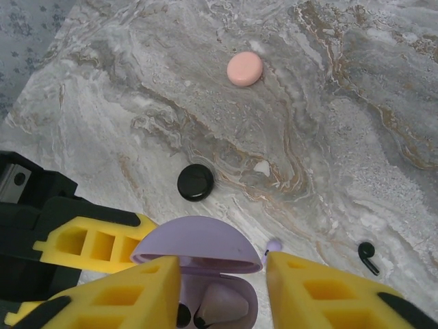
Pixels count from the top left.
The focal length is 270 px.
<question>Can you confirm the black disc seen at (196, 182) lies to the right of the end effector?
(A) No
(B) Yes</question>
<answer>(A) No</answer>
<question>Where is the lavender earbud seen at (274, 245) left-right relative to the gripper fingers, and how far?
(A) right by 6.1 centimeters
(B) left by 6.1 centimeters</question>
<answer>(A) right by 6.1 centimeters</answer>
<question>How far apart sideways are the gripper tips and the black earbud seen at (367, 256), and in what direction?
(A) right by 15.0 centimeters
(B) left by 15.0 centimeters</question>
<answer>(A) right by 15.0 centimeters</answer>
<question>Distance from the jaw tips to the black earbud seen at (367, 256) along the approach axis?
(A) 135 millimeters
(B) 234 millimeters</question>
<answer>(A) 135 millimeters</answer>
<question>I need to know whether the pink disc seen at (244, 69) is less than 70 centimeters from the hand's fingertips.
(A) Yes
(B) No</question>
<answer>(A) Yes</answer>
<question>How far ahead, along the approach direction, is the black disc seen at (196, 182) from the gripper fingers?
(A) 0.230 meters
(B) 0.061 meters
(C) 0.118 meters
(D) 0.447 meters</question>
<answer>(A) 0.230 meters</answer>
